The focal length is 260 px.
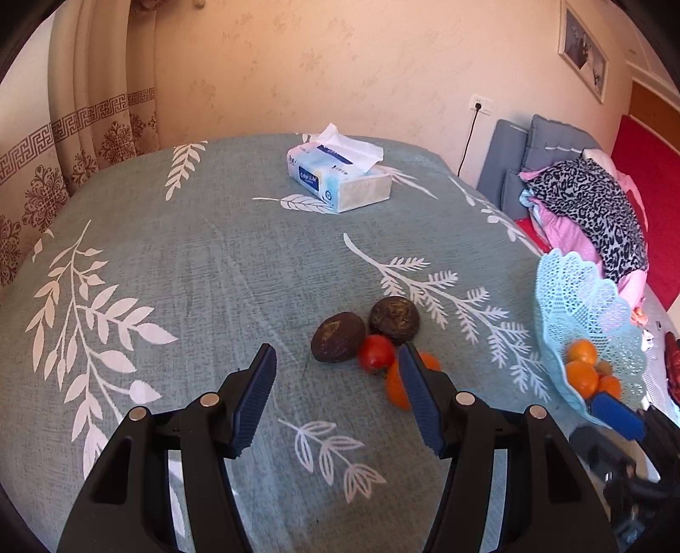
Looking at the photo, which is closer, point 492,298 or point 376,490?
point 376,490

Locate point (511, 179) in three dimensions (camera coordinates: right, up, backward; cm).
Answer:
(98.2, 56.9, -115.1)

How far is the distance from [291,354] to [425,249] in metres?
0.19

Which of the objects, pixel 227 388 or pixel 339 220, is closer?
pixel 227 388

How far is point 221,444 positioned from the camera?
0.198 ft

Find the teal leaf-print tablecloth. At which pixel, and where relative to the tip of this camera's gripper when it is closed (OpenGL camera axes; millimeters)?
[191, 264], offset (-140, 51, -94)

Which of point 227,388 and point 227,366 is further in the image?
point 227,366

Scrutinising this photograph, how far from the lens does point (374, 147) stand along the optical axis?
0.964 ft

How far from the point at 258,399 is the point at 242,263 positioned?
16.8 centimetres

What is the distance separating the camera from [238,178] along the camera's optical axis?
340 mm

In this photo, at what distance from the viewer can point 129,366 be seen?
0.15 metres

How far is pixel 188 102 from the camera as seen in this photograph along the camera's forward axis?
710mm

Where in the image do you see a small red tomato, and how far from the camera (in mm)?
(375, 353), 169 mm

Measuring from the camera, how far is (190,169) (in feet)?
1.12

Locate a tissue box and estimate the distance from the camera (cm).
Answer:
(337,178), 28.2 cm

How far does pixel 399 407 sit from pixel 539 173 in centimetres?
161.5

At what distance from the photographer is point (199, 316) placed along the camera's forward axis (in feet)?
0.62

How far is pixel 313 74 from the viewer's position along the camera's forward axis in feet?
2.60

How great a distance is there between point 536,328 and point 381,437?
6.57 inches

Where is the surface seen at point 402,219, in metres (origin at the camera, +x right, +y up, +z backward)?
(0.083, 0.078, -0.319)
